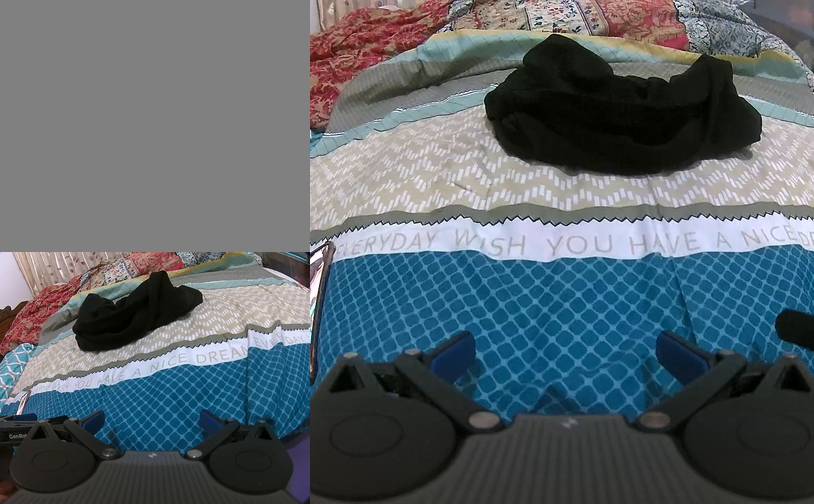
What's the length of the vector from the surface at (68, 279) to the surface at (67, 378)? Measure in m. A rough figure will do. 1.32 m
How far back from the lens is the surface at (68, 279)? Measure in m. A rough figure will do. 0.98 m
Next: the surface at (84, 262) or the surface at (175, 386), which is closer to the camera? The surface at (175, 386)
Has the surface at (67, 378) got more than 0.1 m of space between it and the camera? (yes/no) Yes
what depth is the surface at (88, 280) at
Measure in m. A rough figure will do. 0.74 m
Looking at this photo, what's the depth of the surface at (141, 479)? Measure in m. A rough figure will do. 0.04 m
